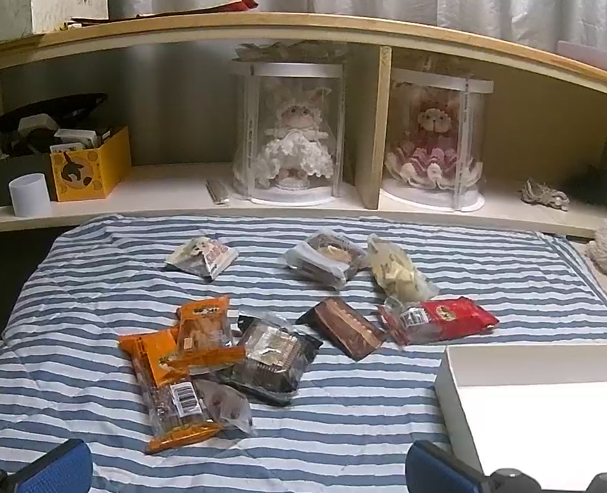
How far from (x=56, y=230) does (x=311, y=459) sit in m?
0.57

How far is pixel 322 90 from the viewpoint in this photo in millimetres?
690

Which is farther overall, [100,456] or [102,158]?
[102,158]

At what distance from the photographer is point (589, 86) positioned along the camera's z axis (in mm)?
638

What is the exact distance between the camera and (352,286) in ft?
1.81

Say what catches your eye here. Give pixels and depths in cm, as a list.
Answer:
- dark foil pack (273, 354): 40.2 cm
- white box (455, 385): 37.4 cm
- striped bed (313, 479): 32.5 cm
- orange packet (165, 378): 36.5 cm

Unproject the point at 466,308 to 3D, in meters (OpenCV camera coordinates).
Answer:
(0.182, 0.063, 0.504)

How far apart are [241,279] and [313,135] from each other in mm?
282

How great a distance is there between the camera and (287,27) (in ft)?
1.92

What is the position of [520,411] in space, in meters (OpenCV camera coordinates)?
(0.215, 0.150, 0.408)

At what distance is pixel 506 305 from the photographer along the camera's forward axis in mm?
547

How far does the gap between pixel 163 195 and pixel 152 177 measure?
0.11m

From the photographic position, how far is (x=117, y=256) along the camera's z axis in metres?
0.56

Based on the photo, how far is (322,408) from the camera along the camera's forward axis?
392mm

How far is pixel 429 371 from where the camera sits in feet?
1.47

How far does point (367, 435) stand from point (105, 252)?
40.0 cm

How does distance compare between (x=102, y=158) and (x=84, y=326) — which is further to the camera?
(x=102, y=158)

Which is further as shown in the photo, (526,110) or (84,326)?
(526,110)
